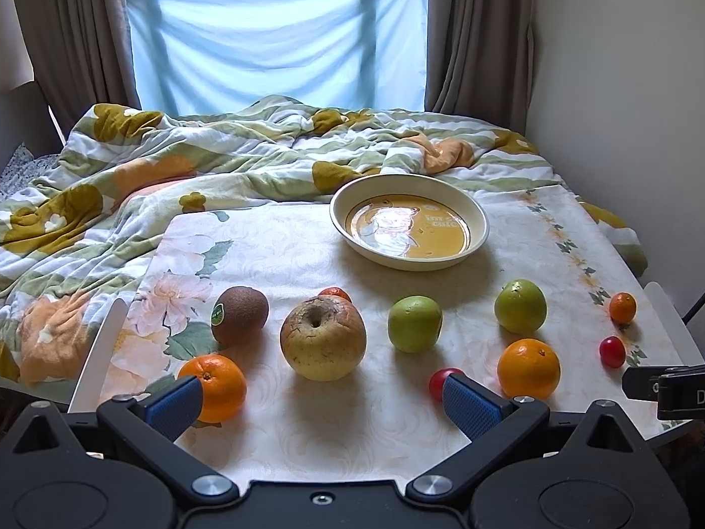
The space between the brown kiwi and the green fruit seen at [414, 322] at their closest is 0.11 m.
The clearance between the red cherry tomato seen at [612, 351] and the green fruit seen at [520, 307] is 0.07 m.
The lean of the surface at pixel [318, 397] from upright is 90°.
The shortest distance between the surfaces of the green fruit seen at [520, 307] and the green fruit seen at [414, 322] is 0.07 m.
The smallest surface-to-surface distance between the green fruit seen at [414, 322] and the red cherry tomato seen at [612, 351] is 0.18 m.
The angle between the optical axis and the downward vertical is 49°.
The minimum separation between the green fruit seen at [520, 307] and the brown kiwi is 0.22 m.
